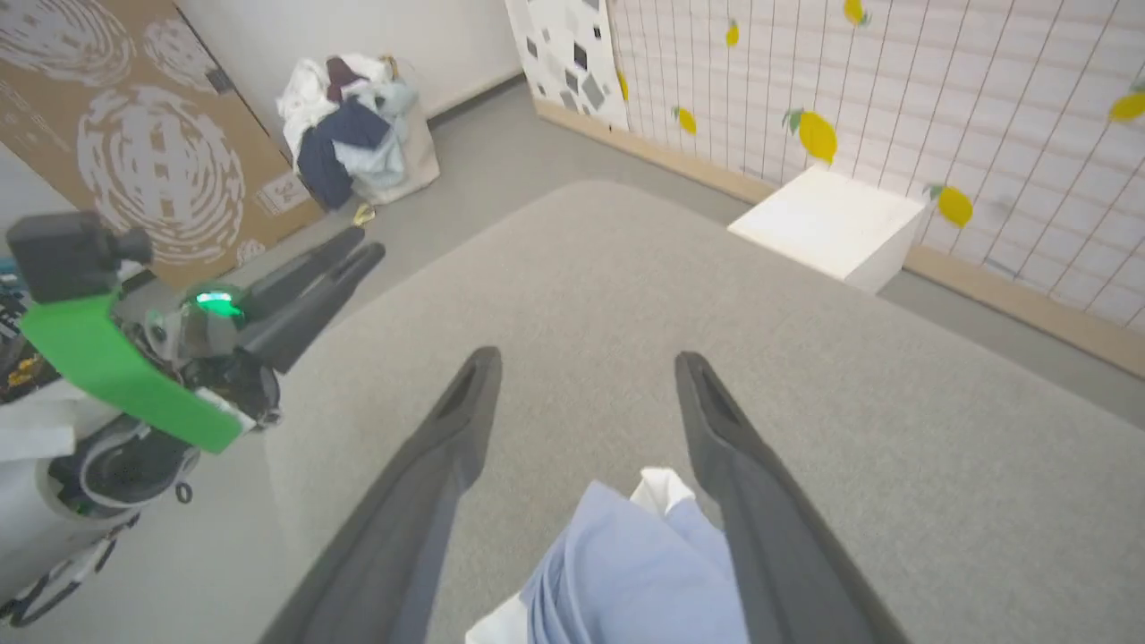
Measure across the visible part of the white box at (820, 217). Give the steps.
True span ≈ 24.8 cm
Opposite edges: (768, 196), (906, 251)
Apparent span = √((906 − 768)² + (251 − 196)²) = 149 px
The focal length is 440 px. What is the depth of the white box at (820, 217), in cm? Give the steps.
Depth = focal length × true span ÷ apparent span = 440 × 24.8 ÷ 149 = 73.2 cm
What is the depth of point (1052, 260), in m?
0.619
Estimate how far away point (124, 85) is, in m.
1.145
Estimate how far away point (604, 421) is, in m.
0.335
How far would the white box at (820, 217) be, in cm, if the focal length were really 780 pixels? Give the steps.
Depth = focal length × true span ÷ apparent span = 780 × 24.8 ÷ 149 = 129.8 cm
